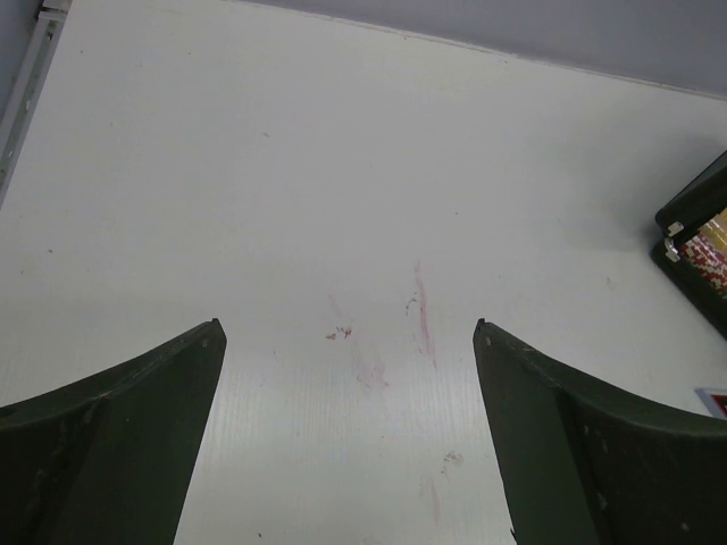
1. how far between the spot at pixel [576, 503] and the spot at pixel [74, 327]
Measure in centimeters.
approximately 40.5 centimeters
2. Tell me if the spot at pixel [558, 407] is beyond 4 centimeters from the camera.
yes
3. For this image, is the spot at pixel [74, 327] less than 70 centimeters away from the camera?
yes
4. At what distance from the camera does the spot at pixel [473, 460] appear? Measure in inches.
approximately 15.8 inches
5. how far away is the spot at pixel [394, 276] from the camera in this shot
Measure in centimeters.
approximately 45.5 centimeters
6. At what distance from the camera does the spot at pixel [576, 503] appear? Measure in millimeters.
approximately 78 millimeters
